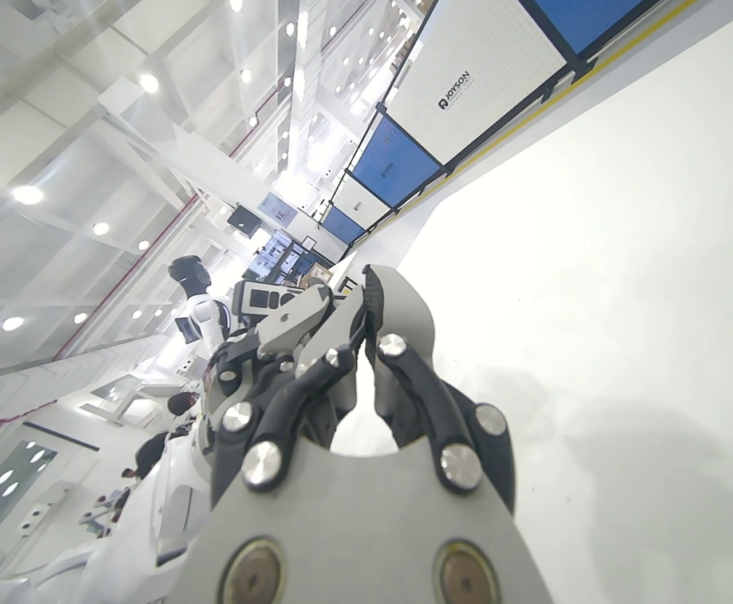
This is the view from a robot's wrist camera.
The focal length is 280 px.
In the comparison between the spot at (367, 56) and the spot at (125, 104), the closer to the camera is the spot at (125, 104).
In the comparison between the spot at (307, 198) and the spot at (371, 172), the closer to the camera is the spot at (371, 172).
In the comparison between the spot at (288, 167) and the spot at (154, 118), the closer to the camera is the spot at (154, 118).
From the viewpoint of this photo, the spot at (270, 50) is five hundred ninety-three centimetres away.
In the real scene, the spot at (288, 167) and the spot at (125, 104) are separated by three hundred forty-three centimetres, point to point.
